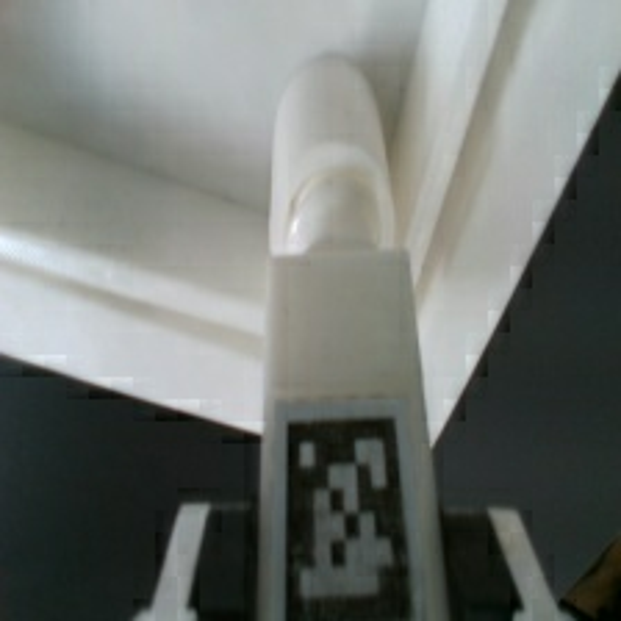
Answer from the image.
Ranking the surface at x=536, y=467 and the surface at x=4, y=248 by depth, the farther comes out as the surface at x=536, y=467.
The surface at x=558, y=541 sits 23cm from the camera.
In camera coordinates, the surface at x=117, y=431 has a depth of 19cm.
